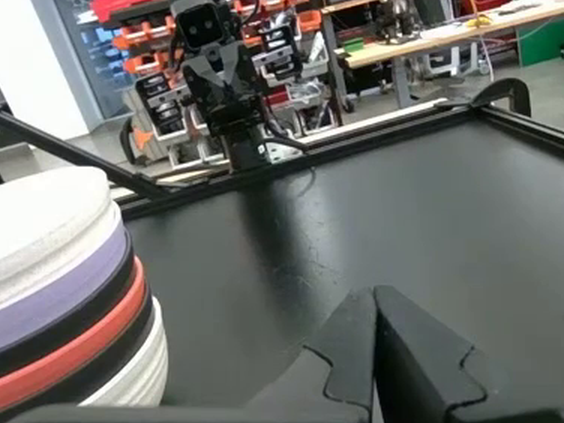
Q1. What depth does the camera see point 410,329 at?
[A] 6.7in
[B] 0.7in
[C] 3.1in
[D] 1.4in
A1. C

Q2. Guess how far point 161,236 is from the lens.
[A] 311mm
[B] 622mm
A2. B

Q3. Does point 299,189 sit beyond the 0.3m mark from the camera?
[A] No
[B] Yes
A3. B

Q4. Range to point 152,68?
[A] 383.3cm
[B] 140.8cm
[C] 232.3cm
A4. C

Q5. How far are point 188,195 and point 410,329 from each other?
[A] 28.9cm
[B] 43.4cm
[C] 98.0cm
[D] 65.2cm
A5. D

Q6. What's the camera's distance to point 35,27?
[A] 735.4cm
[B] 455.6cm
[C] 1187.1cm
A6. B

